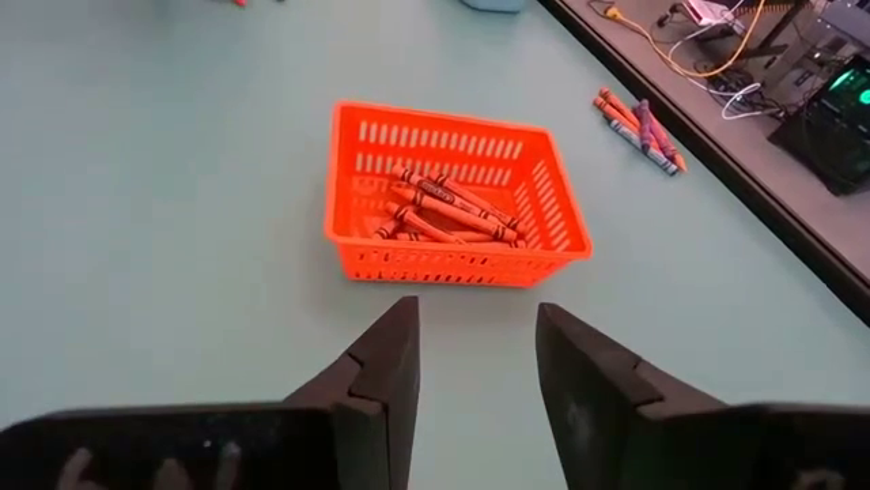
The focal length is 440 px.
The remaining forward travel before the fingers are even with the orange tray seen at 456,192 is 20.8 centimeters.
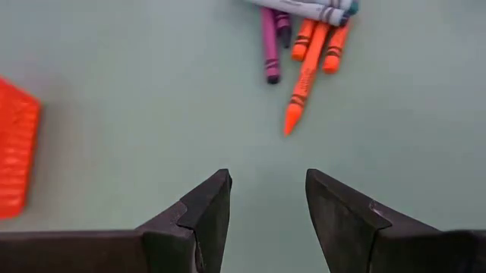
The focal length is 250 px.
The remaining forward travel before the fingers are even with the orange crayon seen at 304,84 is 4.9 centimeters.
